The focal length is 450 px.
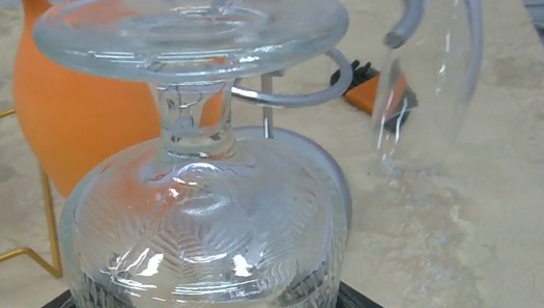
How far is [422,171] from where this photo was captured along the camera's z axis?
374 millimetres

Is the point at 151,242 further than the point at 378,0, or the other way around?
the point at 378,0

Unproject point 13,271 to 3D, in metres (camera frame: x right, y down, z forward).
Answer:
(-0.202, 0.091, 0.324)

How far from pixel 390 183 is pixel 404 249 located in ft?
0.19

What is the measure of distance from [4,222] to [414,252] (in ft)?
1.07

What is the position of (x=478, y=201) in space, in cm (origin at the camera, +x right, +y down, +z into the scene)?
(15.4, 3.7, 35.5)

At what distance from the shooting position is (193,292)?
0.269 ft

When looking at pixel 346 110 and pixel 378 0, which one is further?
pixel 378 0

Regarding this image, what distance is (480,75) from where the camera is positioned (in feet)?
1.44

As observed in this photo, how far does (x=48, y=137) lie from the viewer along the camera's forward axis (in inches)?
9.02

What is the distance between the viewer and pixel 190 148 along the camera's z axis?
0.09 metres

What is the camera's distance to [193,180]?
3.76 inches

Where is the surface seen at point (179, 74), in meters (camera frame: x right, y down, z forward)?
(-0.016, -0.014, 0.078)

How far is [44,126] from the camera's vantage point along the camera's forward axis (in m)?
0.23

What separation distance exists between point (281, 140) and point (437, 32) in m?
0.16

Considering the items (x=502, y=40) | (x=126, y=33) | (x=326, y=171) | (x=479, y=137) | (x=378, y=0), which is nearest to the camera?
(x=126, y=33)

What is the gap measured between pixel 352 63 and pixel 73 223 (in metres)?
0.39

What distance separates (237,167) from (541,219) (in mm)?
321

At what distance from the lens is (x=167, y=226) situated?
8.9 centimetres

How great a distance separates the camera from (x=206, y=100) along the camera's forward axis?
0.281 ft

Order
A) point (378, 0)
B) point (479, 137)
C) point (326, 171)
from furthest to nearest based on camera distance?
1. point (378, 0)
2. point (479, 137)
3. point (326, 171)

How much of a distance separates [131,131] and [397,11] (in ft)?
1.18
